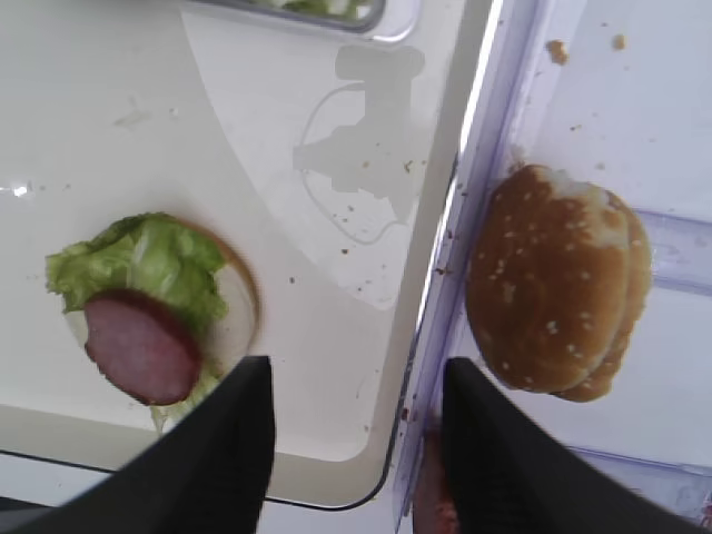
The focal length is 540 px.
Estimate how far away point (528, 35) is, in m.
0.228
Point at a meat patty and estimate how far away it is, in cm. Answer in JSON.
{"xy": [139, 345], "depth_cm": 23.7}
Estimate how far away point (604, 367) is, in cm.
19.1
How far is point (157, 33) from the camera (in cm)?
23.5
